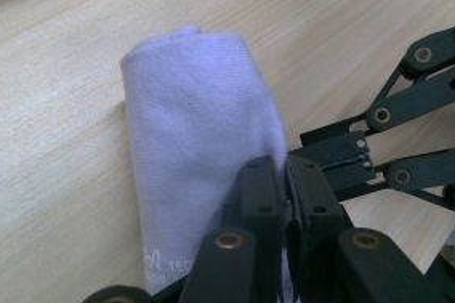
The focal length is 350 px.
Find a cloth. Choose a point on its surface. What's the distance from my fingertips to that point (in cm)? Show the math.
Where the fingertips would meet: at (274, 186), depth ≈ 11.4 cm
Cloth: at (204, 119), depth ≈ 10.4 cm
Forward = object depth - fingertip depth = 10.4 - 11.4 = -1.0 cm
Right of the fingertips ≈ -2.2 cm
Down from the fingertips ≈ -2.1 cm
Total distance = √(forward² + right² + down²) = √((-1.0)² + (-2.2)² + (-2.1)²) = 3.2 cm
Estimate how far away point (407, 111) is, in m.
0.112
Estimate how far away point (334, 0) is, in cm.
17.7
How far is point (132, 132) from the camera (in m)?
0.104
